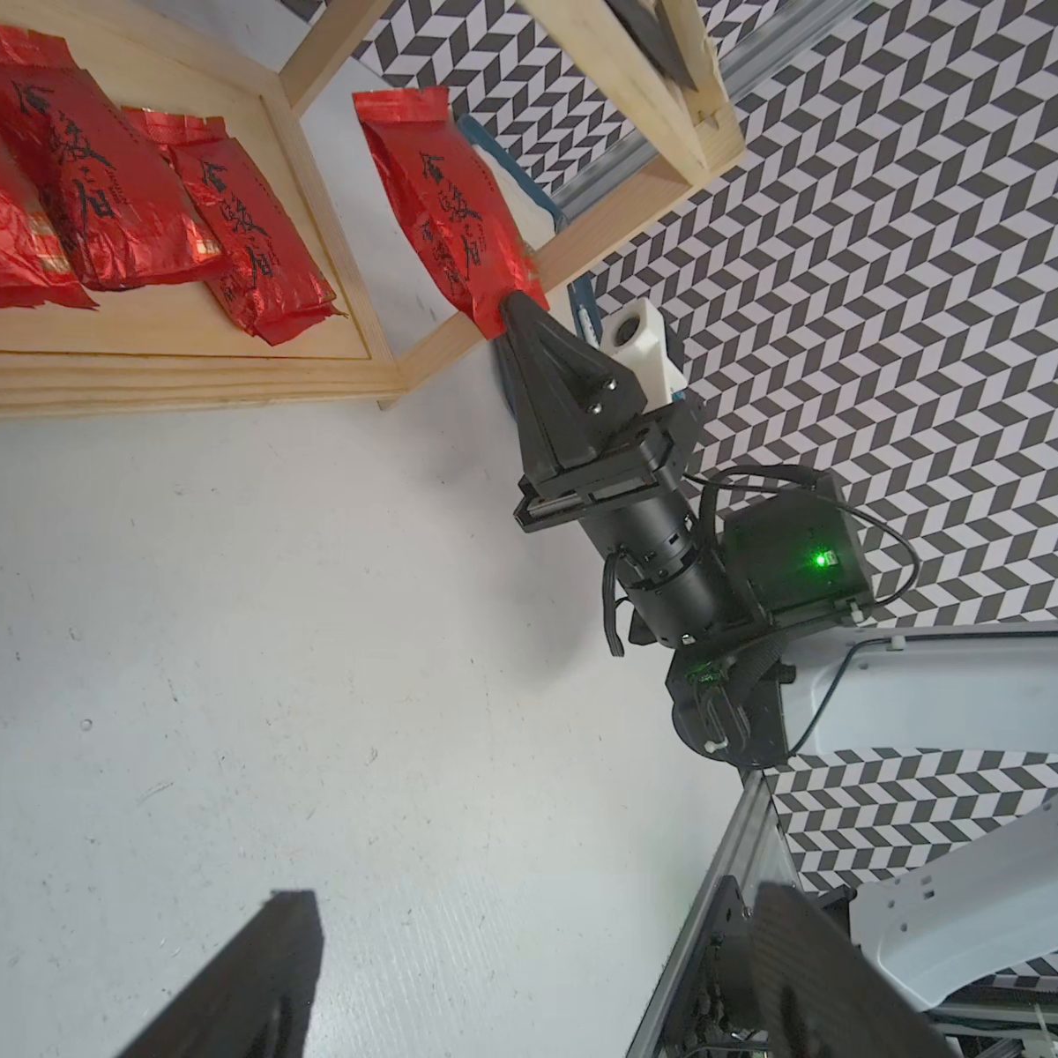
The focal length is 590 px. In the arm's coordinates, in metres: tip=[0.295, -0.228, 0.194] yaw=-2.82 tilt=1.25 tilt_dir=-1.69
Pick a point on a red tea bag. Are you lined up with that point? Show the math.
Red tea bag: pixel (443, 192)
Going straight down, the gripper lands at: (73, 936)
Offset right in the picture ~ 0.006 m
Offset up in the picture ~ 0.265 m
Picture right, in the arm's axes = (cos(yaw), sin(yaw)) = (cos(-2.82), sin(-2.82)) = (-0.949, -0.316)
Picture up, in the arm's axes = (-sin(yaw), cos(yaw)) = (0.316, -0.949)
Move = offset right * picture right + offset up * picture up = 0.006 * (-0.949, -0.316) + 0.265 * (0.316, -0.949) = (0.078, -0.253) m
New position = tip + move = (0.295, -0.228) + (0.078, -0.253) = (0.373, -0.481) m
Distance to move = sqrt(0.078**2 + (-0.253)**2) = 0.265 m
Lined up (within 0.02 m)? 0.265 >= 0.02, so no
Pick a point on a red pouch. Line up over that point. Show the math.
Red pouch: pixel (272, 292)
Going straight down, the gripper lands at: (73, 936)
Offset right in the picture ~ -0.021 m (as if seen from straight overhead; perspective puts the point's pixel right of the landing spot)
Offset up in the picture ~ 0.237 m
Picture right, in the arm's axes = (cos(yaw), sin(yaw)) = (cos(-2.82), sin(-2.82)) = (-0.949, -0.316)
Picture up, in the arm's axes = (-sin(yaw), cos(yaw)) = (0.316, -0.949)
Move = offset right * picture right + offset up * picture up = -0.021 * (-0.949, -0.316) + 0.237 * (0.316, -0.949) = (0.095, -0.218) m
New position = tip + move = (0.295, -0.228) + (0.095, -0.218) = (0.390, -0.446) m
Distance to move = sqrt(0.095**2 + (-0.218)**2) = 0.238 m
Already lined up (within 0.02 m)? 0.238 >= 0.02, so no
